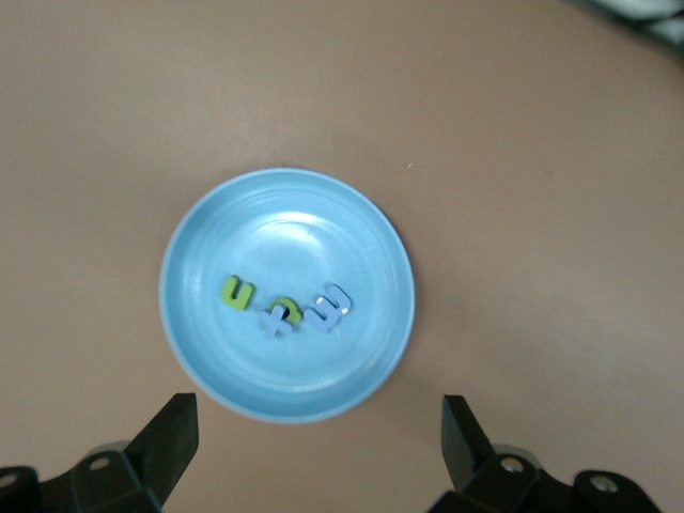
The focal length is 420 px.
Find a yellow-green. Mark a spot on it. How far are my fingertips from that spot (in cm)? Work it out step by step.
Where the fingertips would meet: at (319, 417), depth ≈ 16.4 cm
Yellow-green: at (236, 292), depth ≈ 34.4 cm
Forward = object depth - fingertip depth = 34.4 - 16.4 = 18.0 cm
Right of the fingertips ≈ -8.0 cm
Down from the fingertips ≈ -3.6 cm
Straight-line distance = √(forward² + right² + down²) = √(18.0² + (-8.0)² + (-3.6)²) = 20.0 cm
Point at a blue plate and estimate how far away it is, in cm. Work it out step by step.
Location: (285, 294)
Edges: (159, 294), (415, 294)
Span in the image = 415 - 159 = 256 px
True span ≈ 20.0 cm
Depth = focal length × true span / span in the image = 420 × 20.0 / 256 = 32.8 cm
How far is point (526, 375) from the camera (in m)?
0.34
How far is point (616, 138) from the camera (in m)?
0.32
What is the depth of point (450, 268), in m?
0.34
